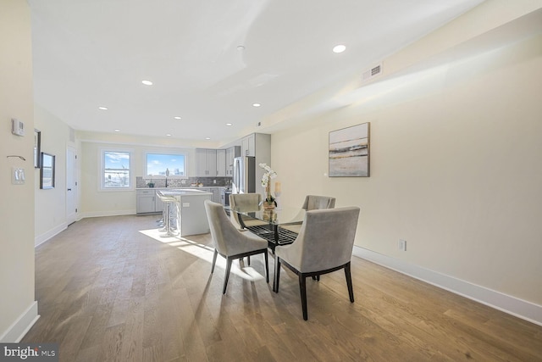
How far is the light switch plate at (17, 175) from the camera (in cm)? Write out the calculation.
Endpoints: (17, 167), (17, 184)
Actual size ≈ 12.4 cm
Size in pixels = 184 - 167 = 17 px
Focal length ≈ 220 px
Depth = focal length * actual size / size in pixels = 220 * 12.4 / 17 = 160.5 cm
